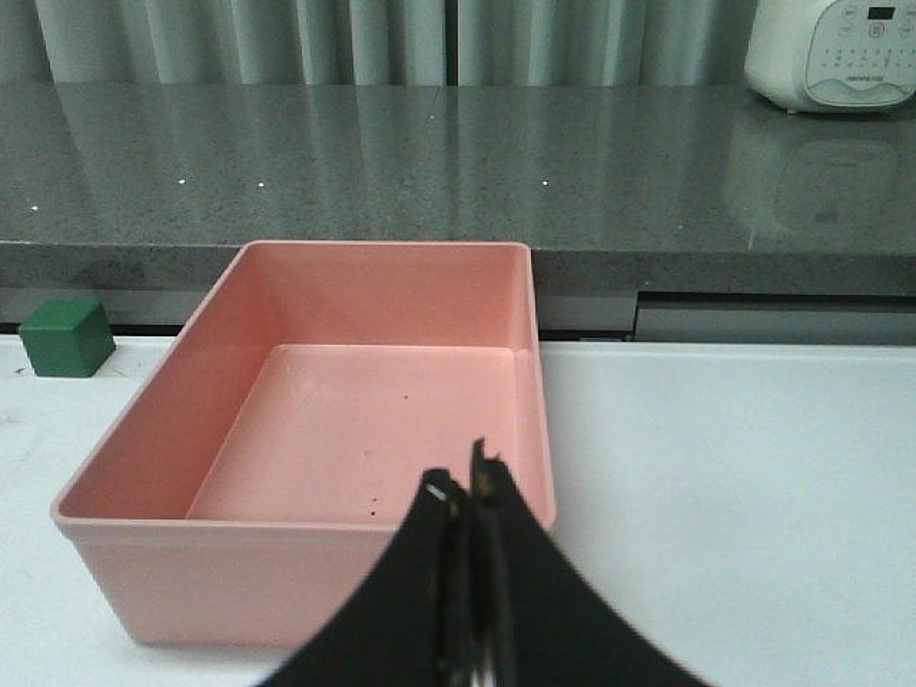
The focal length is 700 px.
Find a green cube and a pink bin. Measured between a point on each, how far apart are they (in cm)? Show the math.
Green cube: at (67, 339), depth ≈ 58.6 cm
Pink bin: at (335, 371), depth ≈ 60.3 cm
Difference in the image plane ≈ 21.9 cm
Depth difference = 60.3 - 58.6 = 1.7 cm
Distance = sqrt(difference in the image plane^2 + depth difference^2) = sqrt(21.9^2 + 1.7^2) = 22.0 cm
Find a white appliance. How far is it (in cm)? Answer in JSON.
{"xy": [822, 56], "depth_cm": 88.9}
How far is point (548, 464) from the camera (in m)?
0.355
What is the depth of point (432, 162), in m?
0.801
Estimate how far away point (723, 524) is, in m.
0.456
